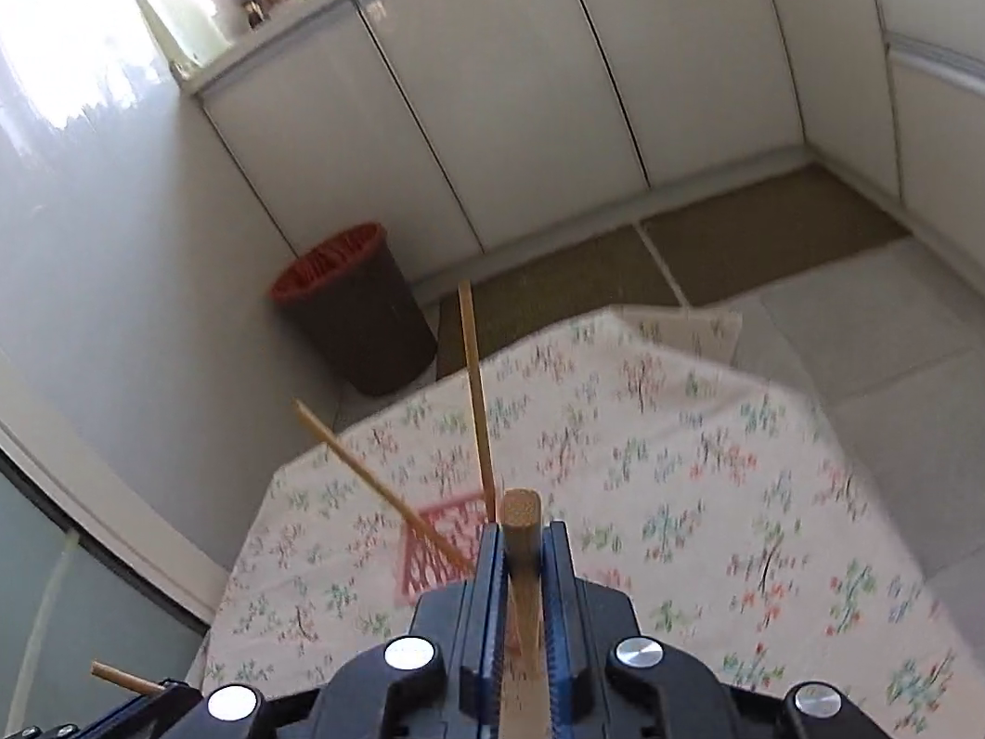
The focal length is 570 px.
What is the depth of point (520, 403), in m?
0.568
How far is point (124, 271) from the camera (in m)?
0.697
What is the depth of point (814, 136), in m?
1.080
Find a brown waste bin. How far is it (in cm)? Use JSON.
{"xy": [346, 293], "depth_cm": 100.9}
